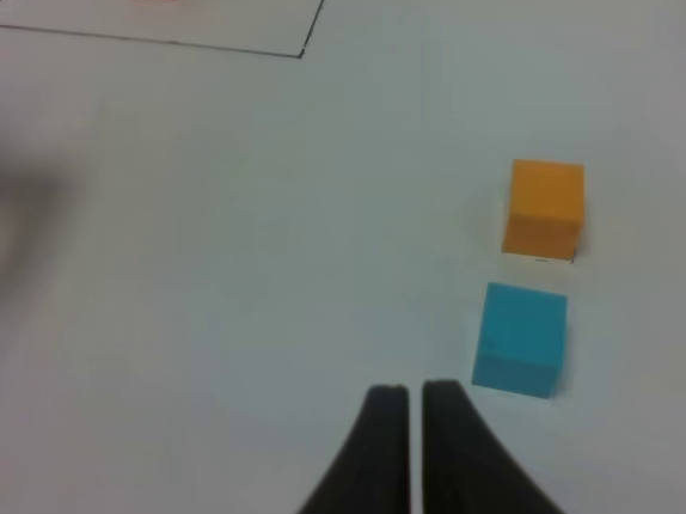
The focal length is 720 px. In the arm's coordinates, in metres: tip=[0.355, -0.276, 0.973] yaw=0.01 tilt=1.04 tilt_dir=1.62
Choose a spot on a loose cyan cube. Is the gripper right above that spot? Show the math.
Loose cyan cube: at (520, 338)
Going straight down, the gripper lands: below the picture
Offset right in the picture ≈ 0.050 m
Offset up in the picture ≈ 0.126 m
Picture right, in the arm's axes = (cos(yaw), sin(yaw)) = (cos(0.01), sin(0.01)) = (1.000, 0.010)
Picture up, in the arm's axes = (-sin(yaw), cos(yaw)) = (-0.010, 1.000)
Move = offset right × picture right + offset up × picture up = 0.050 × (1.000, 0.010) + 0.126 × (-0.010, 1.000) = (0.049, 0.127) m
Goal = tip + move = (0.355, -0.276) + (0.049, 0.127) = (0.404, -0.149) m
Length of the move = √(0.049² + 0.127²) = 0.136 m
Lined up (within 0.02 m)? 0.136 ≥ 0.02, so no
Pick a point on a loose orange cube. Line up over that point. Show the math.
Loose orange cube: at (546, 205)
Going straight down, the gripper lands: below the picture
Offset right in the picture ≈ 0.074 m
Offset up in the picture ≈ 0.206 m
Picture right, in the arm's axes = (cos(yaw), sin(yaw)) = (cos(0.01), sin(0.01)) = (1.000, 0.010)
Picture up, in the arm's axes = (-sin(yaw), cos(yaw)) = (-0.010, 1.000)
Move = offset right × picture right + offset up × picture up = 0.074 × (1.000, 0.010) + 0.206 × (-0.010, 1.000) = (0.072, 0.207) m
Goal = tip + move = (0.355, -0.276) + (0.072, 0.207) = (0.427, -0.069) m
Length of the move = √(0.072² + 0.207²) = 0.219 m
Lined up to begin with (within 0.02 m)? 0.219 ≥ 0.02, so no
